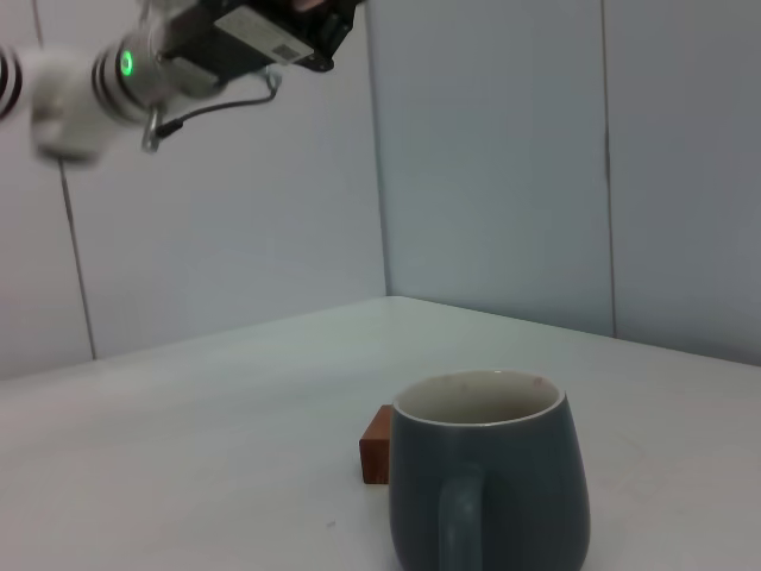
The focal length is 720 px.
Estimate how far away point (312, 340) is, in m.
0.840
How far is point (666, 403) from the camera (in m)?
0.552
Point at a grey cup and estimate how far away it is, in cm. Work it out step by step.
Pixel: (490, 477)
Opposite edges: (389, 470), (583, 470)
Size in pixels = 583 - 389 = 194 px
Real size ≈ 8.6 cm
Depth = focal length × real size / size in pixels = 720 × 8.6 / 194 = 31.9 cm
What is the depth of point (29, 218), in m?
0.778
